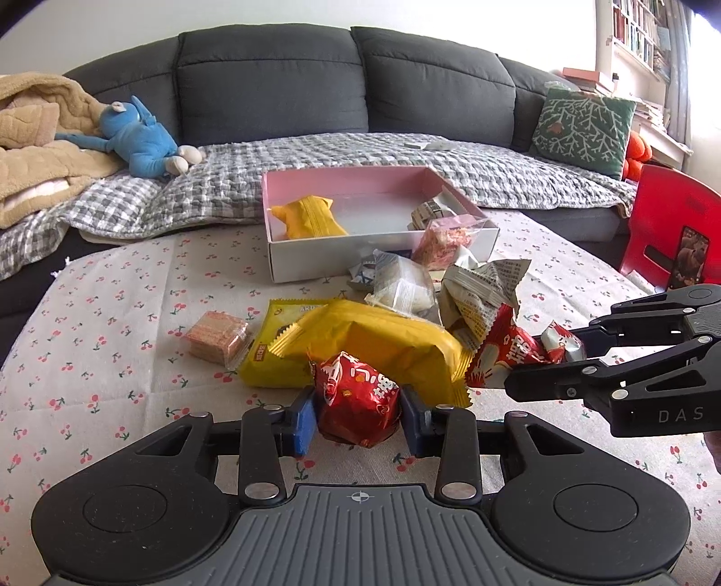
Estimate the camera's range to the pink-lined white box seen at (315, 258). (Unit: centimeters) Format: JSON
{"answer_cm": 31.2}
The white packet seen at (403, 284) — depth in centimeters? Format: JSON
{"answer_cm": 22.5}
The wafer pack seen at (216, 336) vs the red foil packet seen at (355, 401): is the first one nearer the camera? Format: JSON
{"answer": false}
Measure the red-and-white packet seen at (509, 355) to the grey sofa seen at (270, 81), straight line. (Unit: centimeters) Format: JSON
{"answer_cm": 97.0}
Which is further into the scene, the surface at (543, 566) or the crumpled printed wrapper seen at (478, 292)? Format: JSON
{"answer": "crumpled printed wrapper seen at (478, 292)"}
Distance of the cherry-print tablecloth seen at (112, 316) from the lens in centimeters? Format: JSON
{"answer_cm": 26.9}
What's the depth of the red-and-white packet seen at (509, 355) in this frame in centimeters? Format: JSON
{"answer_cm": 16.3}
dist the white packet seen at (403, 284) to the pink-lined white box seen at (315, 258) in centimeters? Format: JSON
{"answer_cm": 11.7}
